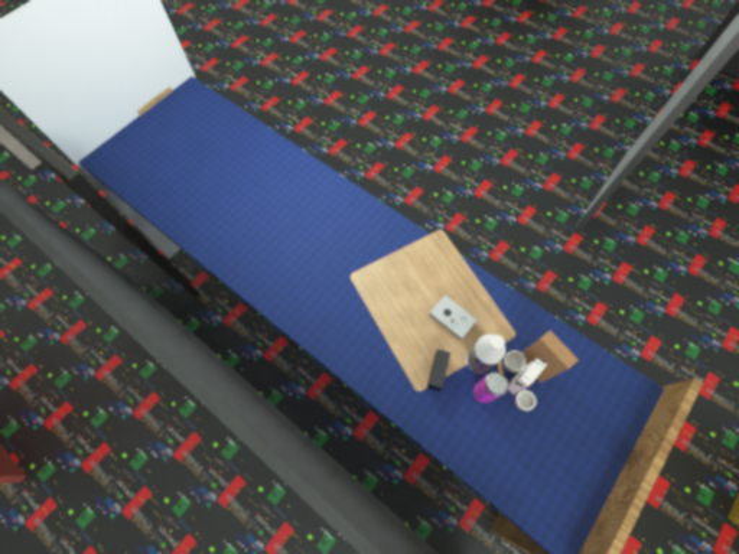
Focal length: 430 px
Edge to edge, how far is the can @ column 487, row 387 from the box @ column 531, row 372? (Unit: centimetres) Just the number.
3
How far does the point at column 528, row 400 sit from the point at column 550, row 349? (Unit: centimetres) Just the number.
19
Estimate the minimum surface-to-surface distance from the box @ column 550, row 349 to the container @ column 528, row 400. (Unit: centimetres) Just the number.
5
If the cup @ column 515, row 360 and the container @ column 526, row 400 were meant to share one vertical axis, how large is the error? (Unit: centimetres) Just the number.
10
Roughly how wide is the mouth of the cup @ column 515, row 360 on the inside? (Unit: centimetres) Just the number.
5
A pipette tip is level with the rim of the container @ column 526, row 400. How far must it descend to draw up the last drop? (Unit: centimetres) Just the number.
2
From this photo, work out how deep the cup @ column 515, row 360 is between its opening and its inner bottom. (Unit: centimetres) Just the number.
4
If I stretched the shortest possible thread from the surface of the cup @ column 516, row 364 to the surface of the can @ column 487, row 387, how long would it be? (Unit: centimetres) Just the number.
6
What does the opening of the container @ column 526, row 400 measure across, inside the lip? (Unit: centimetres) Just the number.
4
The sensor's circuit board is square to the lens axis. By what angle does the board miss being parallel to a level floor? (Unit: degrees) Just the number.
24
